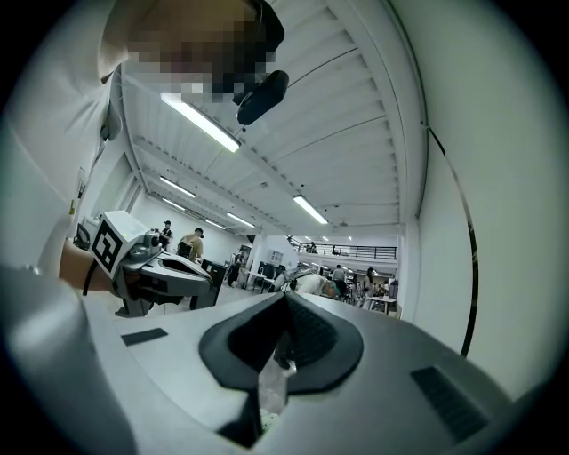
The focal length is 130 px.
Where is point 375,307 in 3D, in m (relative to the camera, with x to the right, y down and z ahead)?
(2.316, 2.098, 2.807)

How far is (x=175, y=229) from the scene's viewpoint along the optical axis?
435.5 centimetres

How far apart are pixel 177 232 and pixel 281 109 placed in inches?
214.36

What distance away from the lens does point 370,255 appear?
15.786ft

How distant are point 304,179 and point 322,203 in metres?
0.819

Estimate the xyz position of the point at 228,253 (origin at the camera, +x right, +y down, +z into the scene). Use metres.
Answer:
(-2.320, 1.104, 5.128)

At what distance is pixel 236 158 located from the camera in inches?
87.46

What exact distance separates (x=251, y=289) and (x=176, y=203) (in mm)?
4588

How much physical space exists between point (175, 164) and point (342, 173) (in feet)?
12.303

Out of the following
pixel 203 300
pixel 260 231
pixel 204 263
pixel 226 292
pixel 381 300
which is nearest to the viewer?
pixel 203 300

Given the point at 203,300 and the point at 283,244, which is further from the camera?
the point at 283,244

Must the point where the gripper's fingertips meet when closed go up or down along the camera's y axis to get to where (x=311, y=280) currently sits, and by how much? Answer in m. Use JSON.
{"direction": "down", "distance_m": 0.596}

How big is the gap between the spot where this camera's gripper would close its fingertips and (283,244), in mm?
4937

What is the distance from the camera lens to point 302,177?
7.638 feet

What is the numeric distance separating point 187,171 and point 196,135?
4.525 feet

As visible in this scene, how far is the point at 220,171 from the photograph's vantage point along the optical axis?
269.8 cm

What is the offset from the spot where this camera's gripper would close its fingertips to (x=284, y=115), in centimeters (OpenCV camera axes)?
(-1.1, -135.6, 121.6)

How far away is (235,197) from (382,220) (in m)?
3.991

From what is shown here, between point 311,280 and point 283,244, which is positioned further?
point 283,244

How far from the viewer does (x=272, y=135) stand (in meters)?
1.632

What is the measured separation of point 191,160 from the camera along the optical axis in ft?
8.195

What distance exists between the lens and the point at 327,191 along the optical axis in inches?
99.39

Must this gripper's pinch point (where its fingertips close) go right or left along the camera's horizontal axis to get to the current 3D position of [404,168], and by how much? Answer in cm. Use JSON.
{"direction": "right", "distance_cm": 147.0}

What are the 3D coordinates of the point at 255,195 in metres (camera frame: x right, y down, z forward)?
(-0.797, -0.812, 3.378)

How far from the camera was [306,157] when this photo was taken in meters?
1.877

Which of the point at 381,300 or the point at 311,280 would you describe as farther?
the point at 381,300

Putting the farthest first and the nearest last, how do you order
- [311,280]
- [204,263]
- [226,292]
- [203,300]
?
[226,292]
[204,263]
[203,300]
[311,280]
